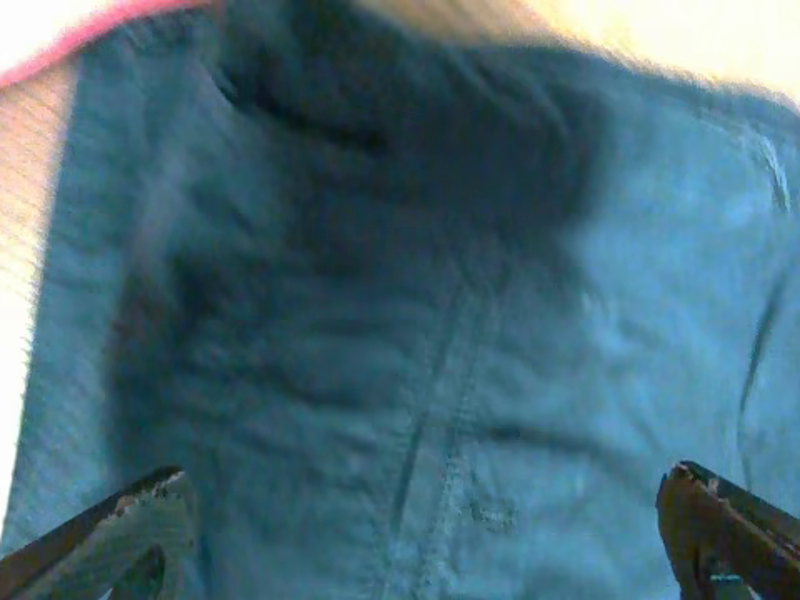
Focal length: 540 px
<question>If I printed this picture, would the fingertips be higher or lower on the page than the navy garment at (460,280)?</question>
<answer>In the picture, the fingertips appear lower than the navy garment at (460,280).</answer>
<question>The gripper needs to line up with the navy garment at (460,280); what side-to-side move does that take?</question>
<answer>Close to 12 mm to the right.</answer>
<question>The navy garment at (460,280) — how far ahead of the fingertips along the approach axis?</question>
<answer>I'd say 115 mm.</answer>
